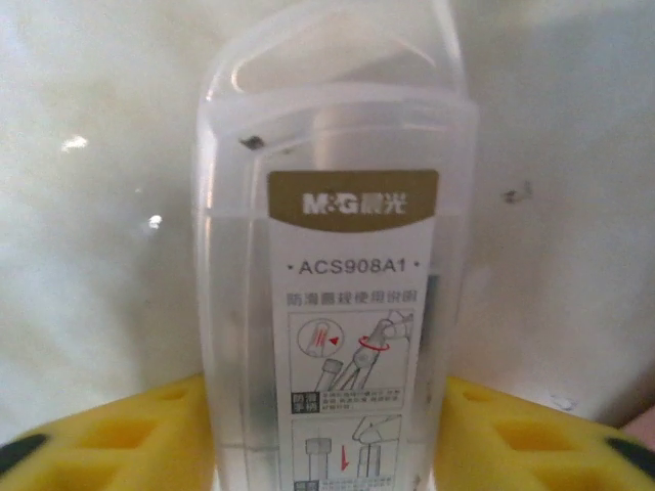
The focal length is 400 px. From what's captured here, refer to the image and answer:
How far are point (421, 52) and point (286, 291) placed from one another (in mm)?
46

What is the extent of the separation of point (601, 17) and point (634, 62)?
0.010 meters

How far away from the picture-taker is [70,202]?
0.075 m

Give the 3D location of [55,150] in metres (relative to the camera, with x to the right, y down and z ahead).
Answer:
(-0.047, -0.018, 0.071)

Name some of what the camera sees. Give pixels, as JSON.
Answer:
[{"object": "clear plastic labelled case", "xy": [338, 308]}]

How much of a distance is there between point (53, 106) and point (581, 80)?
0.092 metres

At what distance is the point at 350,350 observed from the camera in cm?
6.9

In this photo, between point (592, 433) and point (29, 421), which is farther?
point (29, 421)

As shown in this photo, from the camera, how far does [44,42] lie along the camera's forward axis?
0.211ft

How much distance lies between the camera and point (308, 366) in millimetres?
70

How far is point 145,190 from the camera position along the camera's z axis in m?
0.074

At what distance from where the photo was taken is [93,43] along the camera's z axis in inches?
2.55

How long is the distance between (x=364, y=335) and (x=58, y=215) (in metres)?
0.061

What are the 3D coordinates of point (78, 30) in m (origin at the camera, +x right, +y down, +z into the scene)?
(-0.039, -0.035, 0.064)

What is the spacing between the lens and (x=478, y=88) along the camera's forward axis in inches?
2.74

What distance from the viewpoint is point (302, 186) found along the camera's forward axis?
0.060 m
